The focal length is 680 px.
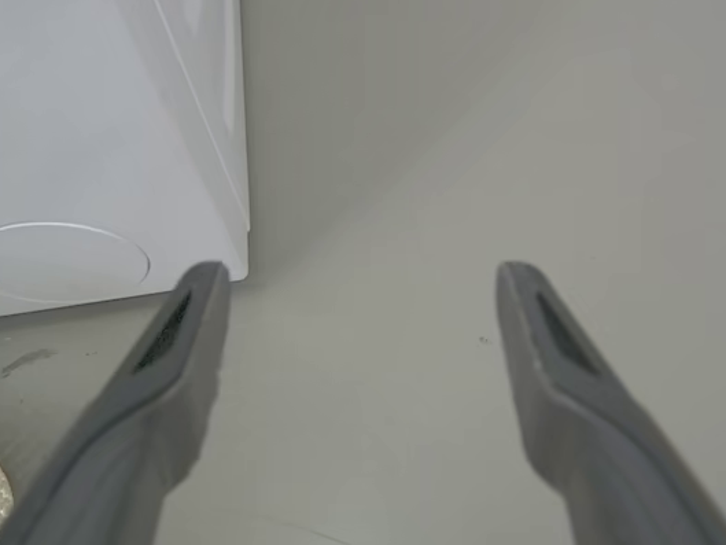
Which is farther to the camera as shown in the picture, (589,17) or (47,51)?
(589,17)

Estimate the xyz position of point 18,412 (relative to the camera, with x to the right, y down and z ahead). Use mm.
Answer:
(-251, 101, 493)

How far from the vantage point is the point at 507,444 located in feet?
1.494

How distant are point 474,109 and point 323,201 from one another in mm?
160

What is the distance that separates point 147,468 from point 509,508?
1.299ft

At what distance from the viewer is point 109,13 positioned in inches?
10.95

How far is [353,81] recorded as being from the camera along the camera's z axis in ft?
2.059

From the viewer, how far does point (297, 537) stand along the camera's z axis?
0.440 metres

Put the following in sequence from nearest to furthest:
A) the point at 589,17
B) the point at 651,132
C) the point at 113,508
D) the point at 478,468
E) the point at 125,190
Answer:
the point at 113,508
the point at 125,190
the point at 478,468
the point at 651,132
the point at 589,17

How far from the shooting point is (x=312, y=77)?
63.5 cm

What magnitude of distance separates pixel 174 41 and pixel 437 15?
0.364 meters

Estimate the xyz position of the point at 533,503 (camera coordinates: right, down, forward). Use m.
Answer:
(0.108, 0.145, 0.435)

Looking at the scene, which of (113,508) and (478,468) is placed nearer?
(113,508)

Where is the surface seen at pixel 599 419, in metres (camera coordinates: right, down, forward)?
(0.029, 0.018, 0.083)

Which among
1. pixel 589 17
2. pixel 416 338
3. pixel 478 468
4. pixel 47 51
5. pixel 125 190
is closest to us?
pixel 47 51

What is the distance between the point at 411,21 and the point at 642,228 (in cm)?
30.3

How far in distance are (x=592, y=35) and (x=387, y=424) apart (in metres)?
0.411

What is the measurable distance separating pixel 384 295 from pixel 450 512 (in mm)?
161

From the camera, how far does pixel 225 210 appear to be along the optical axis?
0.448 metres

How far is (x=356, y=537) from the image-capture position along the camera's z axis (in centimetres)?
43.6

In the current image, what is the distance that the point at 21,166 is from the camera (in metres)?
0.352

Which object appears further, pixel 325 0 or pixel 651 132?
pixel 325 0

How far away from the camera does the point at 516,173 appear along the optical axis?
21.97 inches
